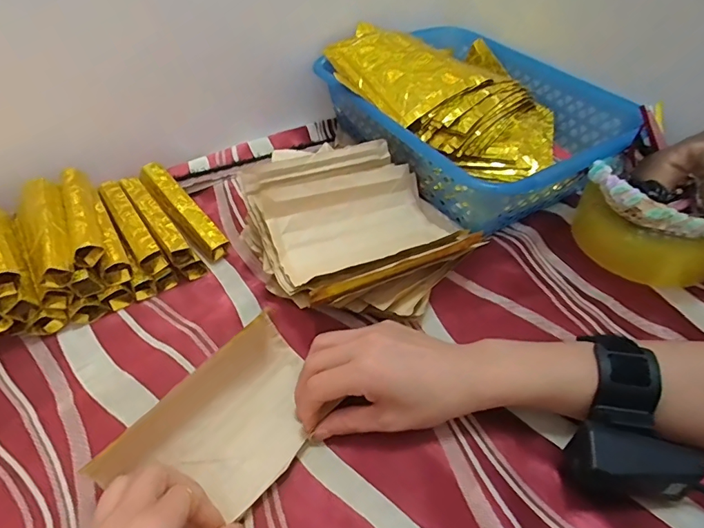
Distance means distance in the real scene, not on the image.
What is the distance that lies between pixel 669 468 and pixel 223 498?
0.882ft

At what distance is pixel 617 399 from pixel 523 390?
56mm

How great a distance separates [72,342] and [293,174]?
23.5 cm

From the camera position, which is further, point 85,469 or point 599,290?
point 599,290

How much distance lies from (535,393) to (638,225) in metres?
0.20

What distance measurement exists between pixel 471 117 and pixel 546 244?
6.24 inches

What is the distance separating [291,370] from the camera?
0.36 metres

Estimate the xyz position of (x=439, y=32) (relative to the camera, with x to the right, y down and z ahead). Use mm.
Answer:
(125, -330, 667)

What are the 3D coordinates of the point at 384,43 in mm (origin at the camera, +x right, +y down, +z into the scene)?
(39, -261, 554)

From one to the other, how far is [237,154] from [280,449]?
35.2cm

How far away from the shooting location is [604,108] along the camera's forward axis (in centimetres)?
50.2

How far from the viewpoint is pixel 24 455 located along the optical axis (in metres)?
0.32

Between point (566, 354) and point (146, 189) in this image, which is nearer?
point (566, 354)

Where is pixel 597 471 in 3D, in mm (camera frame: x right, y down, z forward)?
(139, 117, 265)

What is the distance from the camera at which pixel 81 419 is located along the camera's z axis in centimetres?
34.0

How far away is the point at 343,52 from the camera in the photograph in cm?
55.7

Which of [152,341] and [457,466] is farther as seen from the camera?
[152,341]

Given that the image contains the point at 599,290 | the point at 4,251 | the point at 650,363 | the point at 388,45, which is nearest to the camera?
the point at 650,363

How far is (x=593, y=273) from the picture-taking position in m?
0.42

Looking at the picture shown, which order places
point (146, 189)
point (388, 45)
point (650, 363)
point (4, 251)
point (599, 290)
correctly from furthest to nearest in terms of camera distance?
point (388, 45) > point (146, 189) > point (599, 290) > point (4, 251) > point (650, 363)

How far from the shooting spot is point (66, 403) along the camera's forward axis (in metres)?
0.35

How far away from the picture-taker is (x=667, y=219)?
36.4 cm

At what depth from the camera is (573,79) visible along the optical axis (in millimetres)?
530
